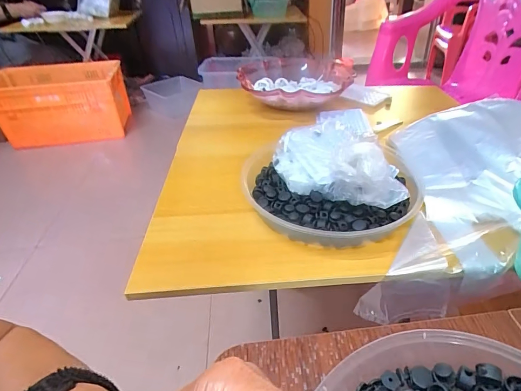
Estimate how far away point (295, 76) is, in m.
0.743
